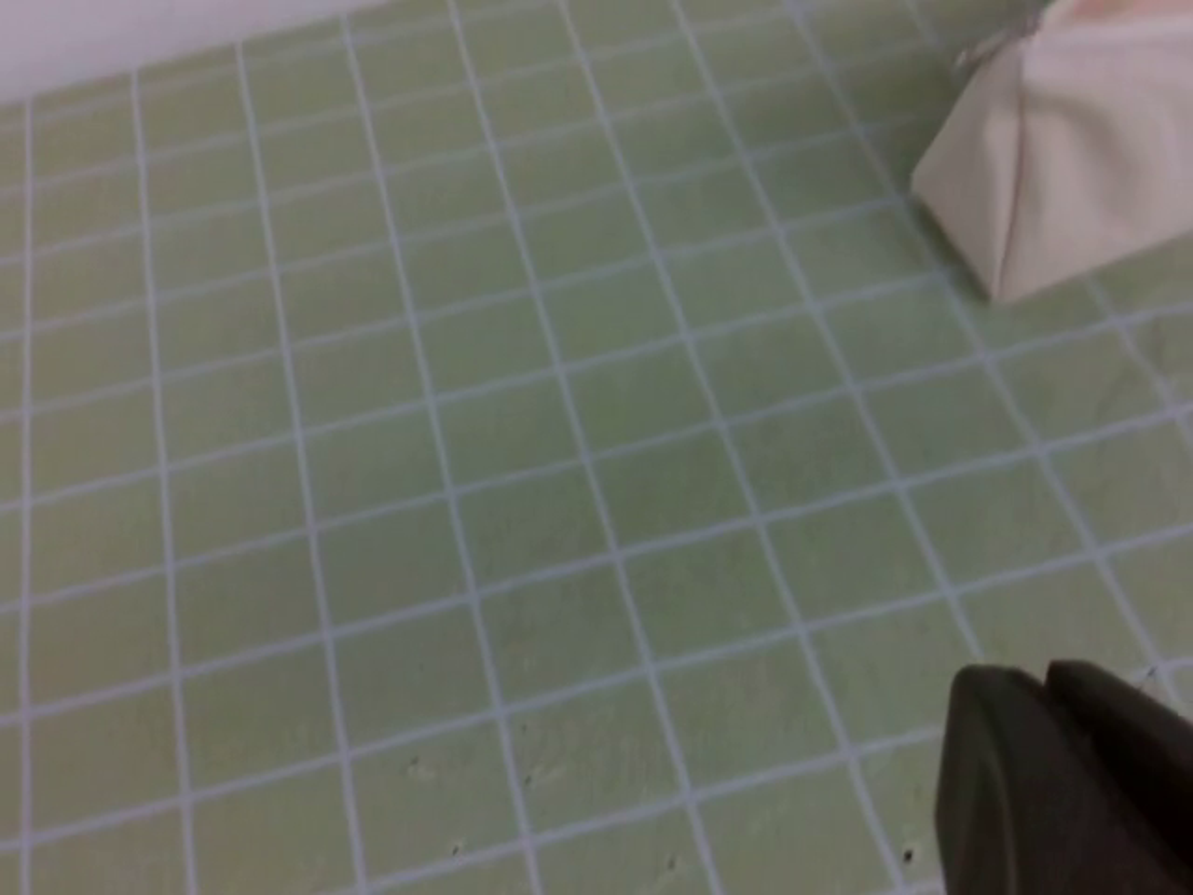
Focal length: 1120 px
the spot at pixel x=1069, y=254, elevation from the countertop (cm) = 2.9
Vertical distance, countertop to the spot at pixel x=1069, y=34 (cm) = 9.9
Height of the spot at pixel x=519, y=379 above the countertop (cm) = 0.0
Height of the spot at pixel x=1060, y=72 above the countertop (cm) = 9.3
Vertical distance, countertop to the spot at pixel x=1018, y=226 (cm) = 3.9
